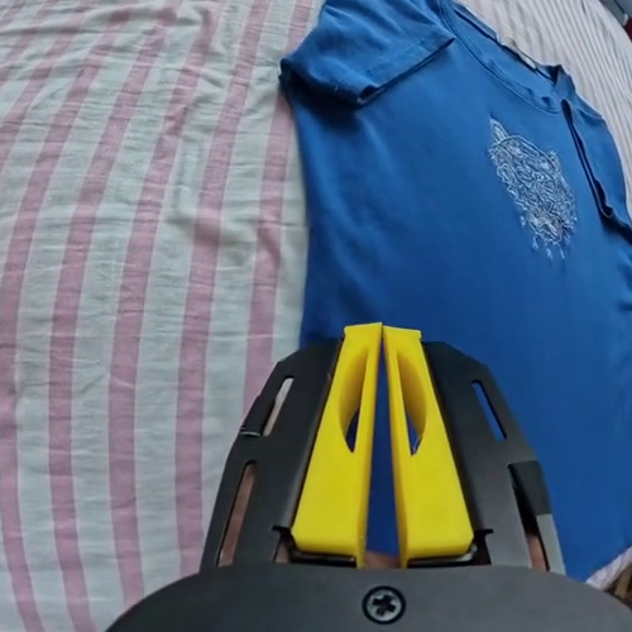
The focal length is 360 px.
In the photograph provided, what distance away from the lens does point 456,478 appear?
6.7cm

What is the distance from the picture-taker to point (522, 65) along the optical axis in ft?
1.119

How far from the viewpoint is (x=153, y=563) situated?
0.531 ft

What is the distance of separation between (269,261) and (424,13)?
0.309 meters

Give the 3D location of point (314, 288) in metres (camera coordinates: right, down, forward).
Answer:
(-0.001, -0.016, 0.209)

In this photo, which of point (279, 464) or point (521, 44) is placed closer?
point (279, 464)

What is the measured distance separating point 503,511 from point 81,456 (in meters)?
0.198

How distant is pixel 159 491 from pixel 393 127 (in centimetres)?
28.7

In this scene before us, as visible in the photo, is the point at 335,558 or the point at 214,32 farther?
the point at 214,32

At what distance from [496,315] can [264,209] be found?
0.618ft

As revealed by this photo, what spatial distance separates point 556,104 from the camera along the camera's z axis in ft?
1.156

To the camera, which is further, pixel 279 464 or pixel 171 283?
pixel 171 283

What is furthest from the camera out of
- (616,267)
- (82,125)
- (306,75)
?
(616,267)

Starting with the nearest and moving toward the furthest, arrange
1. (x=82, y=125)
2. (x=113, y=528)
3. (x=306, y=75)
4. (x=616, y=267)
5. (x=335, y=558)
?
1. (x=335, y=558)
2. (x=113, y=528)
3. (x=82, y=125)
4. (x=306, y=75)
5. (x=616, y=267)

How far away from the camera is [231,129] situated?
0.712 feet

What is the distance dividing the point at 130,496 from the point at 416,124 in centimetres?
32.0

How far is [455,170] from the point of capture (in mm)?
259

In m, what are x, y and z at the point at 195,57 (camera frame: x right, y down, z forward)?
(-0.095, -0.187, 0.215)

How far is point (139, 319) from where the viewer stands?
0.180 metres

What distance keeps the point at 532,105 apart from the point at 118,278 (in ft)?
1.482

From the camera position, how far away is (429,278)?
0.234 meters

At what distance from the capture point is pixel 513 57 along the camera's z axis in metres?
0.335

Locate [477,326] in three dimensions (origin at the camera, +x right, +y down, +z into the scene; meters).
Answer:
(0.120, 0.007, 0.245)
